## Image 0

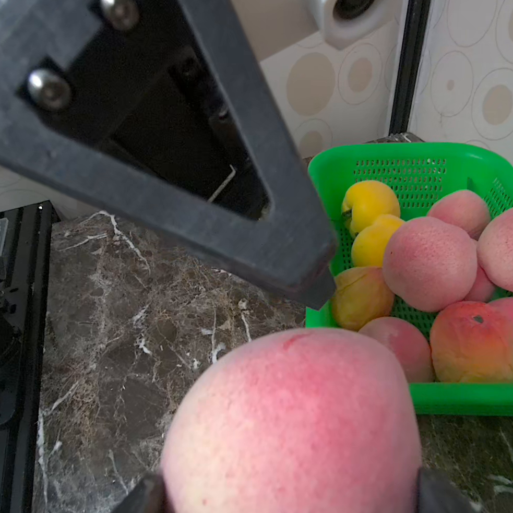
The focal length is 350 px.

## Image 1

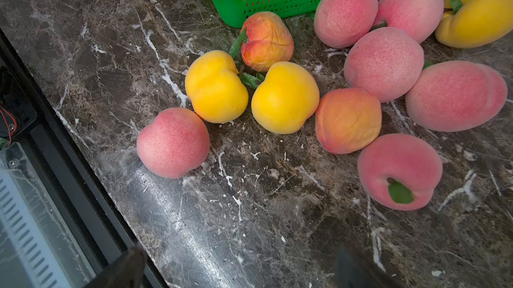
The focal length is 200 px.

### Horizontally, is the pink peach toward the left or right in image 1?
left

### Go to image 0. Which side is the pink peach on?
right

